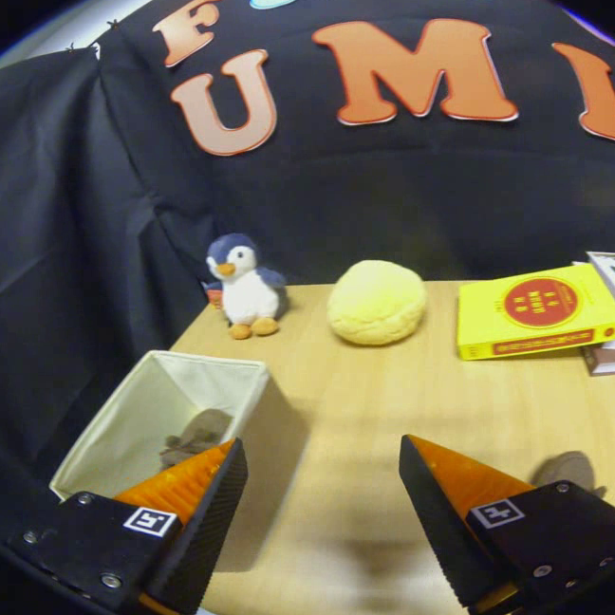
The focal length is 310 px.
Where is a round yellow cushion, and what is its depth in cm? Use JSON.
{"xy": [377, 302], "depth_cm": 46.5}
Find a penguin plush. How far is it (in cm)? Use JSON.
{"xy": [245, 288], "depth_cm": 58.5}
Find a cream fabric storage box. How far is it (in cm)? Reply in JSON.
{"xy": [150, 419], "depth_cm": 37.0}
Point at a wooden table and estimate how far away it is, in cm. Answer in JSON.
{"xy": [368, 409], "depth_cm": 42.0}
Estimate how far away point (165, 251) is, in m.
0.907
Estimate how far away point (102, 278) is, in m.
0.810
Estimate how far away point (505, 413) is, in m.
0.347
